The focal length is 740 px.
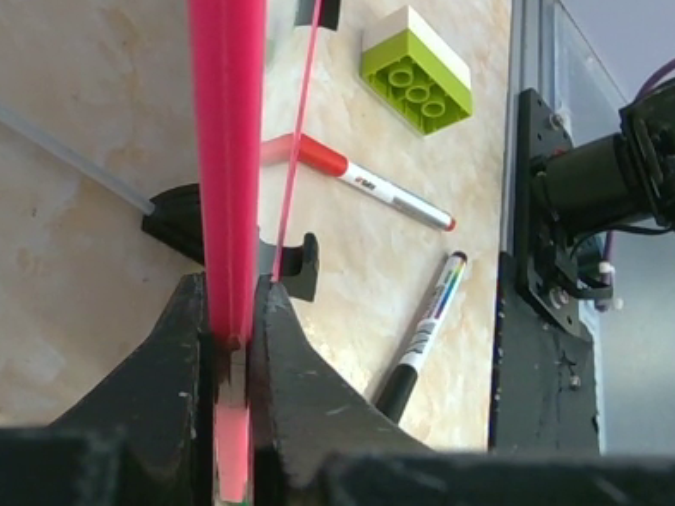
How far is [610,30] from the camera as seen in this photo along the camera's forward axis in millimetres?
800

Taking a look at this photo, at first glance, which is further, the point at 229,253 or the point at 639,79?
the point at 639,79

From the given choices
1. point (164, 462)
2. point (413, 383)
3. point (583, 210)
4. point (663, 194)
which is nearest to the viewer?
point (164, 462)

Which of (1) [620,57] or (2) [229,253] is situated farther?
(1) [620,57]

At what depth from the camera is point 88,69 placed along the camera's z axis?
0.259 meters

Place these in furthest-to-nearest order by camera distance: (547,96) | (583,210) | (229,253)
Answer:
(547,96), (583,210), (229,253)

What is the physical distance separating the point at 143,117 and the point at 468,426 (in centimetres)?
23.2

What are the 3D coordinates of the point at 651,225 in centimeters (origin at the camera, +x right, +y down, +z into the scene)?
(20.6, -1.9, 52.6)

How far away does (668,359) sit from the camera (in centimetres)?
68.7

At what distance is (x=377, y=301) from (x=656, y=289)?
0.445 meters

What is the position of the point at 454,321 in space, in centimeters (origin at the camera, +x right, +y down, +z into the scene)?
(6.1, 3.7, 41.8)

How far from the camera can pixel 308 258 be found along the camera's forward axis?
0.926 feet

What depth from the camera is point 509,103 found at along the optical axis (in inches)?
23.06

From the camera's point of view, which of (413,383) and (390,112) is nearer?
(413,383)

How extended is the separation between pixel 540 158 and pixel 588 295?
4.01 inches

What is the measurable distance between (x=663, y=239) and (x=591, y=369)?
32.2cm

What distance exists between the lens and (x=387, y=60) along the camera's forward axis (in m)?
0.409

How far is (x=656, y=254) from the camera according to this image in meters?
0.759

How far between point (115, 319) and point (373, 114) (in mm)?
221

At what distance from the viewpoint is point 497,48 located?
23.87 inches

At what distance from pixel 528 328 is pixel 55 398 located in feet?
1.086

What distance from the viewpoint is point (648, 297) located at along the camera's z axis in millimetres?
695

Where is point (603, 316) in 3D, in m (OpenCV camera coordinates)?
(0.196, 0.046, 0.592)
